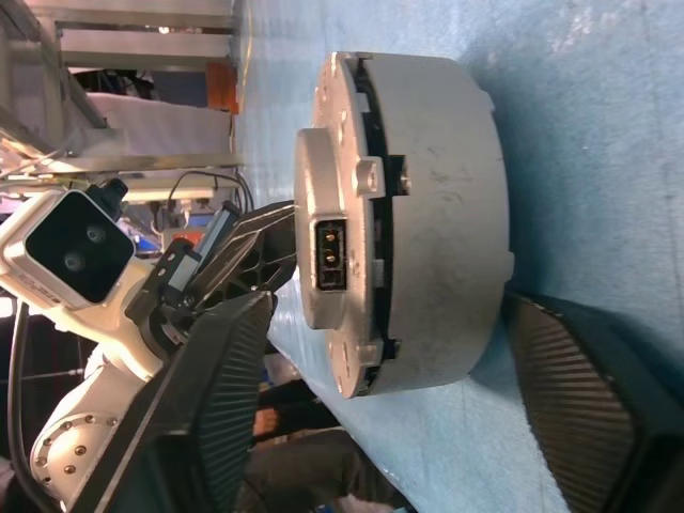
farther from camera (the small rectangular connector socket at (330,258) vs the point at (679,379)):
the small rectangular connector socket at (330,258)
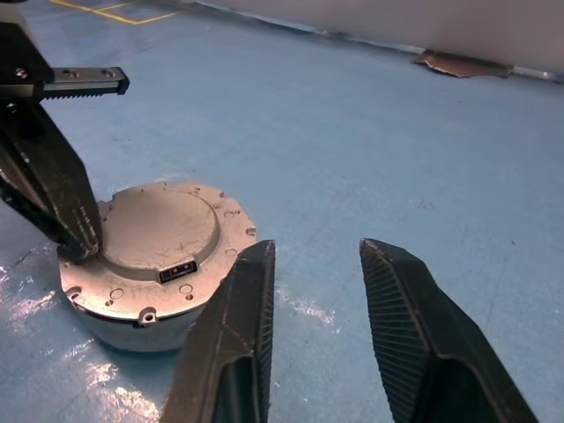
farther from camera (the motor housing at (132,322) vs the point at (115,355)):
the point at (115,355)
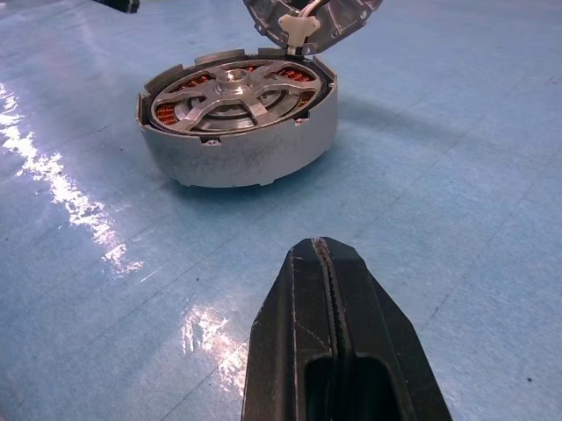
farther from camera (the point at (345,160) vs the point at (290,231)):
the point at (345,160)
